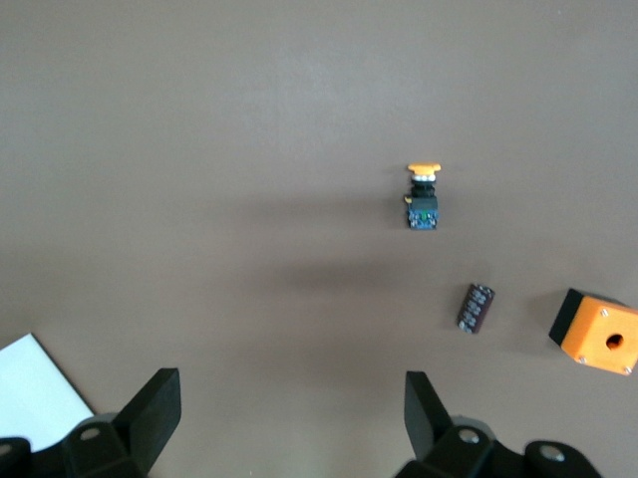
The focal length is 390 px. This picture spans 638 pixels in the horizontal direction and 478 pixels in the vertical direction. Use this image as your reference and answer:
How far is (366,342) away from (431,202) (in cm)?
21.8

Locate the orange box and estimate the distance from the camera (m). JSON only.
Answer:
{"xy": [596, 332], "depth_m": 0.466}

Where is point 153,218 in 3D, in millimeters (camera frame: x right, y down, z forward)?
(-226, -29, 515)

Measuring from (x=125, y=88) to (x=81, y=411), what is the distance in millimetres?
471

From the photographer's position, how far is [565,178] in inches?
19.02

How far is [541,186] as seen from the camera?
1.596 ft

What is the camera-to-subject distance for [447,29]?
445 millimetres

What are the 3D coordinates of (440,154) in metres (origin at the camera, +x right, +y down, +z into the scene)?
(0.148, -0.107, 0.481)

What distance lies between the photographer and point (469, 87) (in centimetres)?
46.0

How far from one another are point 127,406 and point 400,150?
428 millimetres

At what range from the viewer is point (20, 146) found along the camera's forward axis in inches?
19.57

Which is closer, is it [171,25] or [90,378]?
[171,25]

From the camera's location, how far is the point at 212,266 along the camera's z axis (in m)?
0.529

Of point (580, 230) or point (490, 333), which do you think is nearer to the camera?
point (580, 230)

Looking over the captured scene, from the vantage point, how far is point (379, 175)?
490 millimetres

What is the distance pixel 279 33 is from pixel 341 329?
39.0 cm

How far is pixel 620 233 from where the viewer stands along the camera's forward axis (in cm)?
49.7
